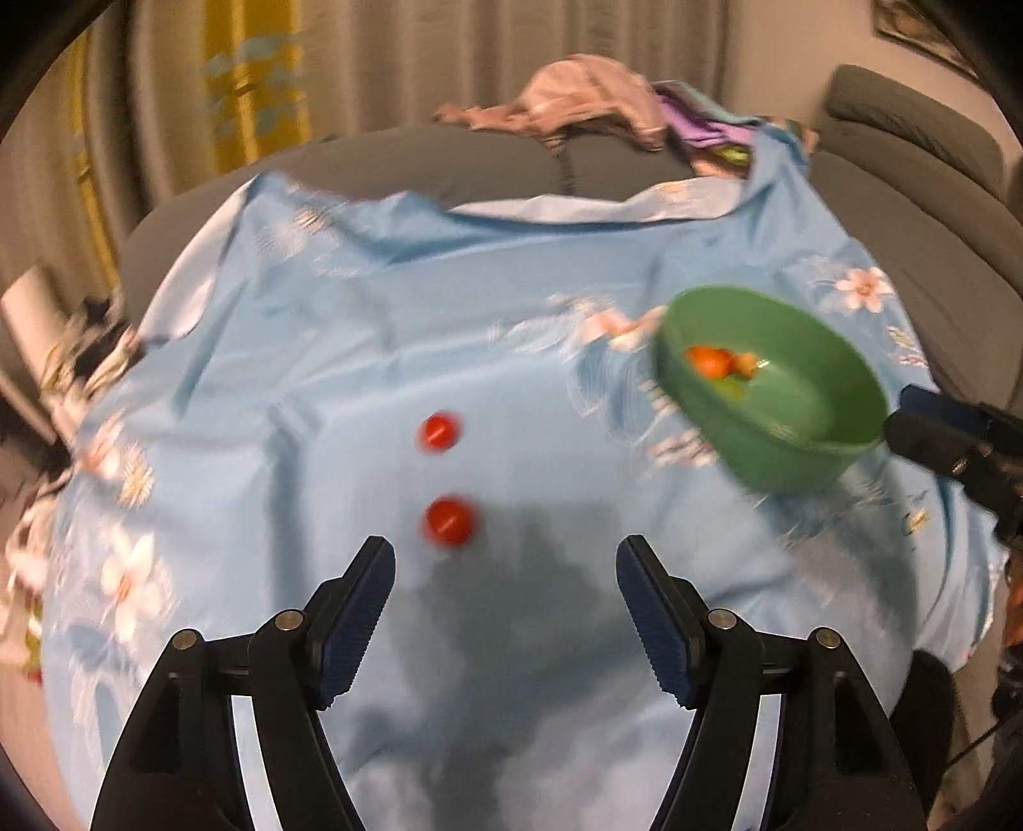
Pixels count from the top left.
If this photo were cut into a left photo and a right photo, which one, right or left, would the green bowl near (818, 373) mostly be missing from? left
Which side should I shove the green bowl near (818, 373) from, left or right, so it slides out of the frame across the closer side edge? left
